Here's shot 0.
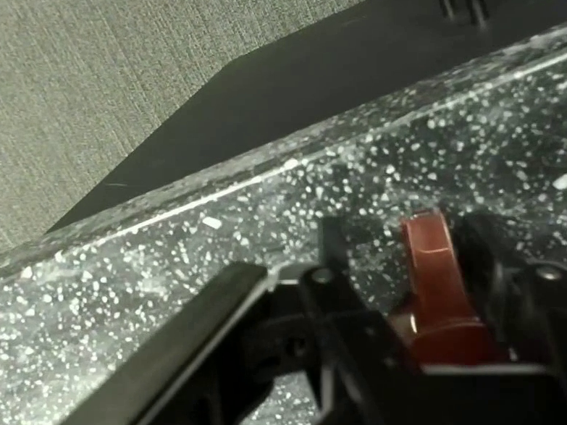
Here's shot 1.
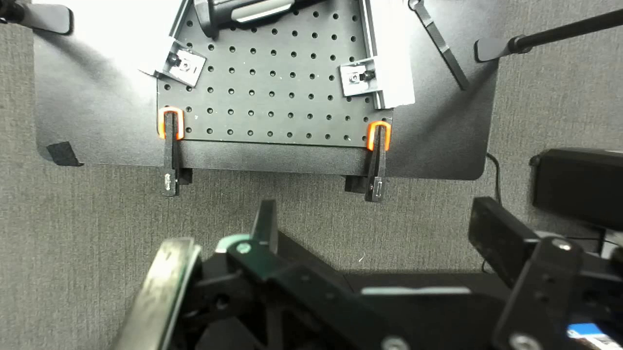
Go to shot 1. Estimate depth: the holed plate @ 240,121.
Estimated at 46 centimetres.
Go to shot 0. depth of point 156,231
That's 19 centimetres.
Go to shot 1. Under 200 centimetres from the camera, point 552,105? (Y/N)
Y
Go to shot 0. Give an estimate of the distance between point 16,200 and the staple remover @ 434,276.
My estimate is 115 centimetres.
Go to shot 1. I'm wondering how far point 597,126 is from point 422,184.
Best guess: 79 centimetres.
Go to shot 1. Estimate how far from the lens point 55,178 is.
Roughly 112 centimetres.
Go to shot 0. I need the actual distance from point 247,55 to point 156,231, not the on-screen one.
Estimated: 68 centimetres.
